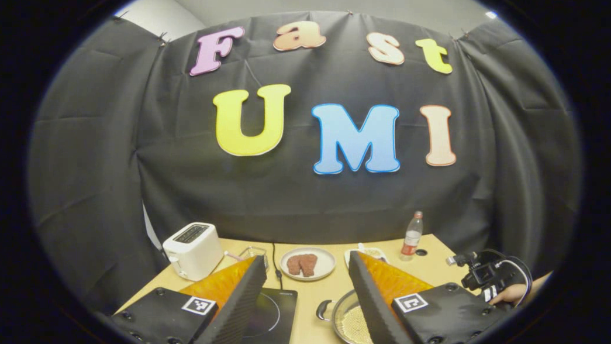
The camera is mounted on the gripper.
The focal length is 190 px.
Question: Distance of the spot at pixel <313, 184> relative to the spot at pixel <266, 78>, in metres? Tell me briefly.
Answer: Straight-line distance, the spot at pixel <266, 78> to the spot at pixel <313, 184>: 0.592 meters.

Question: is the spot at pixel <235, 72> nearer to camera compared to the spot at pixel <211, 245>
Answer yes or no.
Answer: No

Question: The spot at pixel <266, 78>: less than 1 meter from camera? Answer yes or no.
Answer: Yes

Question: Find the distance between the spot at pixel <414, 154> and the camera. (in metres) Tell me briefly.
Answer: The spot at pixel <414, 154> sits 0.736 meters from the camera.

